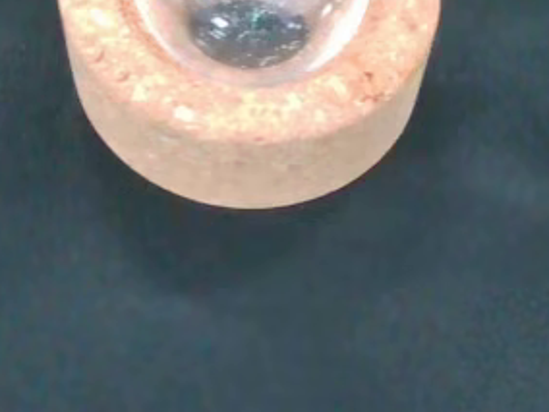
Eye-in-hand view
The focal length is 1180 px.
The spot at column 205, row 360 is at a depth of 9 in.
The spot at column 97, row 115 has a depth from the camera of 10 in.
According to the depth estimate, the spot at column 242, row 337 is 10 in from the camera.
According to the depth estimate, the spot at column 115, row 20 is 9 in from the camera.
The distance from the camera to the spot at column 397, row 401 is 9 in.
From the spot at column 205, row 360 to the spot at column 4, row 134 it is 3 in.
